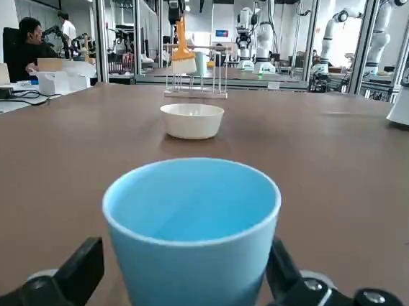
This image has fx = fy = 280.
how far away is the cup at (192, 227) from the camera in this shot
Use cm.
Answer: 16.1
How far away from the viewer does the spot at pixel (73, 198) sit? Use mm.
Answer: 282
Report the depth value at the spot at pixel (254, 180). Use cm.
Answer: 14.2
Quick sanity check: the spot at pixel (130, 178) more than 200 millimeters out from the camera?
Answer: No.
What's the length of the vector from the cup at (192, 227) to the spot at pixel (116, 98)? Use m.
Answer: 0.835
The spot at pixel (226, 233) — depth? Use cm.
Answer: 15.6
